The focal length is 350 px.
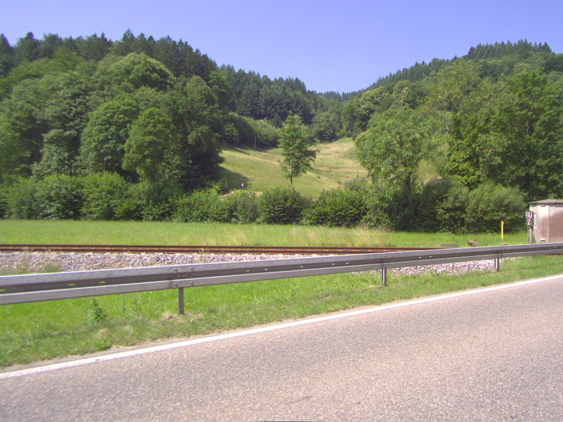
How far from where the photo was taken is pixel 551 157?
3796cm

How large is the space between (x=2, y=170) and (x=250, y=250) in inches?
2031

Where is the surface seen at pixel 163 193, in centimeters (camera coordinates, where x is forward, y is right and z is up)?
(4528, -1528, 212)

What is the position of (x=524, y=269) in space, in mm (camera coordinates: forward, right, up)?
(8559, 6112, -1412)

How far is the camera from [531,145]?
38.7 meters

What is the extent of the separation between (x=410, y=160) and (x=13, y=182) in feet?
166

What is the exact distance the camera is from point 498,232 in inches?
1044

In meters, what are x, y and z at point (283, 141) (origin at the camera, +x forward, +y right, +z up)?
(39.54, 0.27, 7.56)

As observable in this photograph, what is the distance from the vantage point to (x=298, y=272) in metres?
5.75

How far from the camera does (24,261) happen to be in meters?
11.3

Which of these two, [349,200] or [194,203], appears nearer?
[349,200]

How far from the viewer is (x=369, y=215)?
3786 centimetres

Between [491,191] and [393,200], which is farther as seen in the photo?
[393,200]

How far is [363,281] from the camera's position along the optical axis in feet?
29.3

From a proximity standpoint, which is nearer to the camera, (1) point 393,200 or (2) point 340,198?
(1) point 393,200

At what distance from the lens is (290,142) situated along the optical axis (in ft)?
133

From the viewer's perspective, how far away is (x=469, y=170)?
39.6 meters

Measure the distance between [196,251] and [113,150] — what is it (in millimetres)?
71309

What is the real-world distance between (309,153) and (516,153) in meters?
24.1

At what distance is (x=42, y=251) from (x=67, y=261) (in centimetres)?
98

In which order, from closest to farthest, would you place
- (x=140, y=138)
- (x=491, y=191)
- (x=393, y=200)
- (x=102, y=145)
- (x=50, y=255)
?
(x=50, y=255)
(x=491, y=191)
(x=393, y=200)
(x=140, y=138)
(x=102, y=145)

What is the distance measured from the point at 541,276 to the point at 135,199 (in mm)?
44172

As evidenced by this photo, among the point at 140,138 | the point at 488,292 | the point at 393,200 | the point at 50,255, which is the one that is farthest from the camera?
the point at 140,138
